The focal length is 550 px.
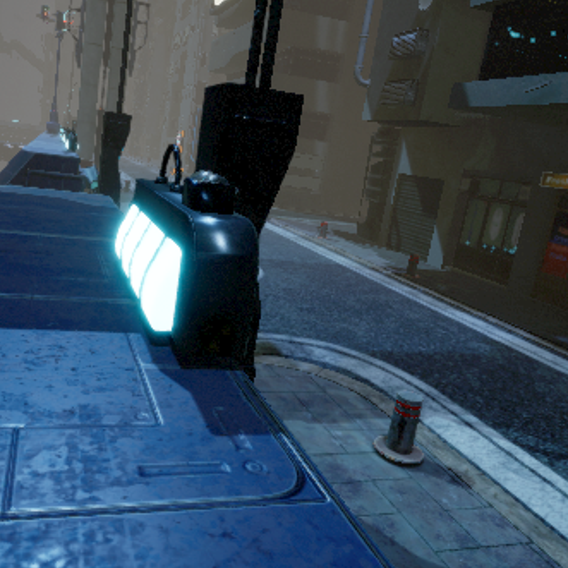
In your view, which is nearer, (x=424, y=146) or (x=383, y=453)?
(x=383, y=453)

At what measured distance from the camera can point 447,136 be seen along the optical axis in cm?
1661

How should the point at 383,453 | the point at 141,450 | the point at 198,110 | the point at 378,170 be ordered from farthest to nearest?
1. the point at 198,110
2. the point at 378,170
3. the point at 383,453
4. the point at 141,450

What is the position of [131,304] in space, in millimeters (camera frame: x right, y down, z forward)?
(-578, 74, 1990)

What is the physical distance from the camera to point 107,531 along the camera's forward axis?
0.86 metres

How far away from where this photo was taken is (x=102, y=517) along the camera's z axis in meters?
0.88

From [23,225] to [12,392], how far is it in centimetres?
217

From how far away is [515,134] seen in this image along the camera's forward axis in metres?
14.4

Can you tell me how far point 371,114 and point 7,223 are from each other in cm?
1582

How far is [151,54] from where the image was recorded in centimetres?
6663

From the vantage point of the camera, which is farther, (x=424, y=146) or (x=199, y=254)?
(x=424, y=146)

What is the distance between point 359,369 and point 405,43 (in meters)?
11.3

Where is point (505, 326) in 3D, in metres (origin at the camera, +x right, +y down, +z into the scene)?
(4.08, 0.78, 11.18)

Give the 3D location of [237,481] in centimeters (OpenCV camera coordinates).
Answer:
(-10, 37, 106)

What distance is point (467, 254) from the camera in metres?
16.2

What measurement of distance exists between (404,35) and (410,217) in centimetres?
544

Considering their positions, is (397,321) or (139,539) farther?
(397,321)

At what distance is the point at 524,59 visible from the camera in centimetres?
1079

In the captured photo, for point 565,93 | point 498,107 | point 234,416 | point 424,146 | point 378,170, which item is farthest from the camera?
point 378,170

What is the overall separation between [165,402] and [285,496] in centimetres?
40

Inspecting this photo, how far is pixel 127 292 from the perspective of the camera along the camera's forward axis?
2.13 m

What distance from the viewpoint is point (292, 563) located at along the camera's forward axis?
34.9 inches

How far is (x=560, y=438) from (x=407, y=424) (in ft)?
7.62
